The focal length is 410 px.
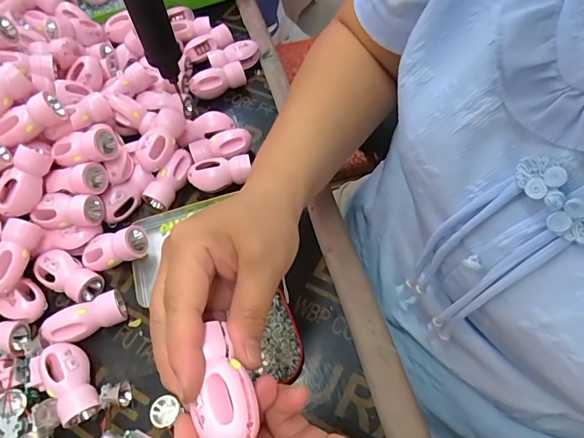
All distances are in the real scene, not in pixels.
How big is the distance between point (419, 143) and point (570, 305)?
0.12 m

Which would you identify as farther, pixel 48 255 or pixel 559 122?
pixel 48 255

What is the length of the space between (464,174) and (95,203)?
32.8 centimetres

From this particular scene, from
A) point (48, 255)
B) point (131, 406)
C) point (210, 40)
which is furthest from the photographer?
point (210, 40)

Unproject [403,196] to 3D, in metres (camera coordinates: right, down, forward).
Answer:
(0.098, -0.019, 0.361)

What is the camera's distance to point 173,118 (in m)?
0.43

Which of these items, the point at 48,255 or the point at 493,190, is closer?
the point at 493,190

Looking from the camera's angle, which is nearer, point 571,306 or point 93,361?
point 571,306

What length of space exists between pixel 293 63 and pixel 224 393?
0.89 meters

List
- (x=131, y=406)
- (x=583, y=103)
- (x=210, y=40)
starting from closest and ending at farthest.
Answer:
(x=583, y=103)
(x=131, y=406)
(x=210, y=40)

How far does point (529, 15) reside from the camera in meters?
0.19

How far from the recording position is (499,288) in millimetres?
225

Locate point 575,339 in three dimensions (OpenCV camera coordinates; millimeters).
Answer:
(136, 58, 197)

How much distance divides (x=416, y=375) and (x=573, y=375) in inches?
7.28

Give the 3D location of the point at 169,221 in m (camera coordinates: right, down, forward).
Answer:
(-0.127, 0.003, 0.425)

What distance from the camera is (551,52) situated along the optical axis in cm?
19.2

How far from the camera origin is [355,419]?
0.33m

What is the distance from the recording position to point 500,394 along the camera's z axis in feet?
0.97

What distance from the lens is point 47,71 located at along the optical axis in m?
0.42

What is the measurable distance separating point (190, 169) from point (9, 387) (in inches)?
9.57

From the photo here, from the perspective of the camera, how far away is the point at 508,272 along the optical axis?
21.9 centimetres

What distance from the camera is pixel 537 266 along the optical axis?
208 mm

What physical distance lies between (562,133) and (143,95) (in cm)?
43.1
